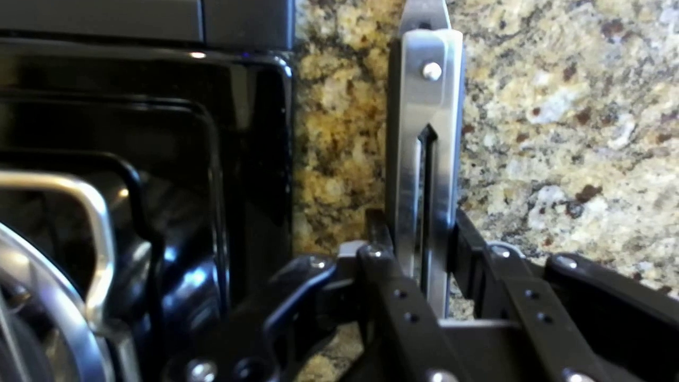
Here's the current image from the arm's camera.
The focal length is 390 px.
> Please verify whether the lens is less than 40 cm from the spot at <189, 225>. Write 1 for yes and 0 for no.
1
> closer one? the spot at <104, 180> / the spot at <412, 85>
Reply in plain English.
The spot at <412, 85>, it seems.
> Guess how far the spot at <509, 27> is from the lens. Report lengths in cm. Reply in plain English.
Somewhere near 14.7 cm.
